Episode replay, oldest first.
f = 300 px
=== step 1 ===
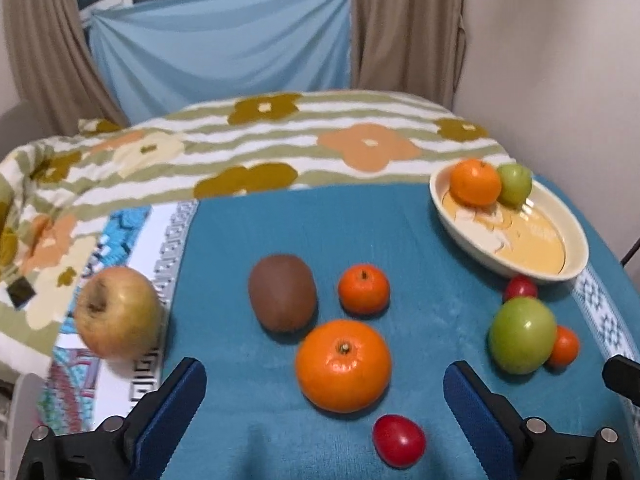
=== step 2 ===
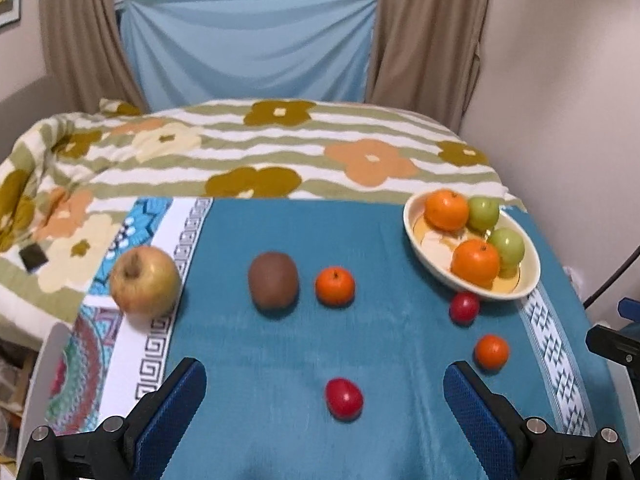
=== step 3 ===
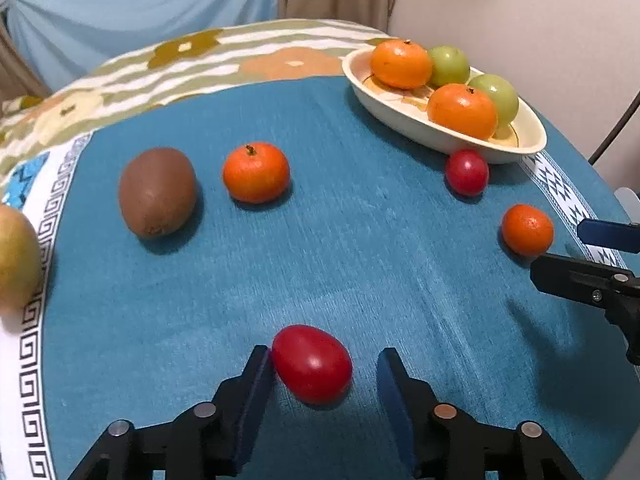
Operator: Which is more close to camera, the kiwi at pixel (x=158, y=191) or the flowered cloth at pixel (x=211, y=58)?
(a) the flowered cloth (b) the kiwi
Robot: b
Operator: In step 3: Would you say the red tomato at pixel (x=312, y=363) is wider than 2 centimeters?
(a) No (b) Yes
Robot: b
